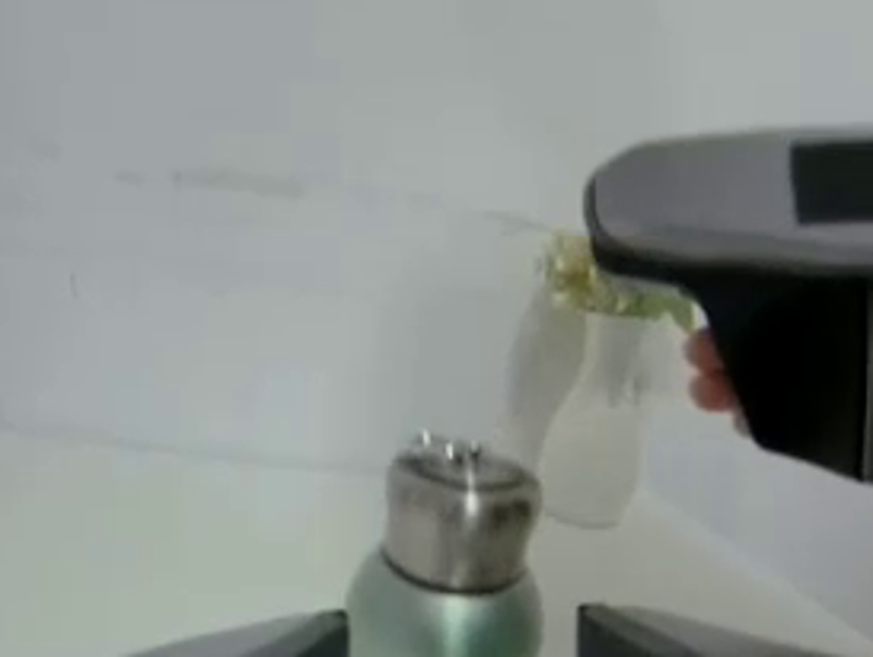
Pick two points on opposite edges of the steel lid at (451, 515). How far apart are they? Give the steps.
Physical size ≈ 4.4 cm
Edges: (387, 499), (529, 535)
Size in the image = √((529 − 387)² + (535 − 499)²) = 146 px
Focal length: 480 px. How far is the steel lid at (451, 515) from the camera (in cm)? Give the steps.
Distance from the camera = focal length × physical size / size in the image = 480 × 4.4 / 146 = 14.5 cm
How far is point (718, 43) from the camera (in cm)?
50.5
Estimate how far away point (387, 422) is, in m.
0.515
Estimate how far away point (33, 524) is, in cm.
29.7
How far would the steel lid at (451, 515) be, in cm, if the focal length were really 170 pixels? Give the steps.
Distance from the camera = focal length × physical size / size in the image = 170 × 4.4 / 146 = 5.1 cm
